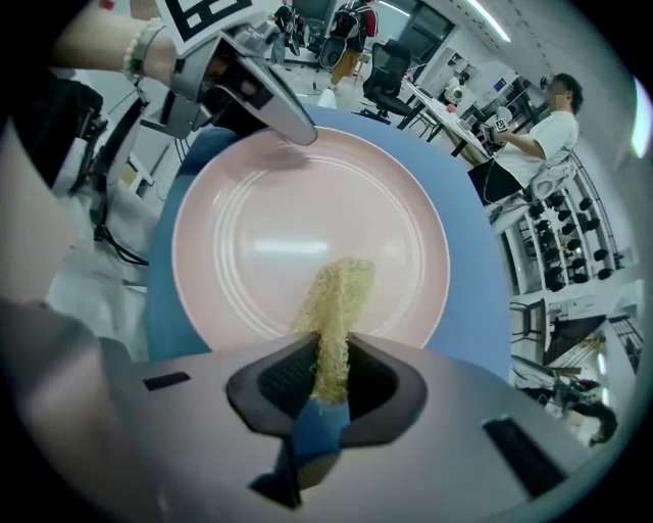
The distance from the camera to the plate located at (305, 225) comes out to 14.4 centimetres.
The camera sees the spot at pixel (366, 186) at a depth of 17.3 centimetres.
Out of the spot at pixel (453, 160) and the spot at pixel (443, 331), closest to the camera is the spot at pixel (443, 331).
Relative to the camera, the spot at pixel (303, 140) sits at a depth of 13.6 centimetres.
Of the spot at pixel (287, 204) and the spot at pixel (250, 327), the one farther from the camera is the spot at pixel (287, 204).
The direct distance between the plate located at (305, 225) and the spot at pixel (287, 204) works out to 2.8 centimetres.
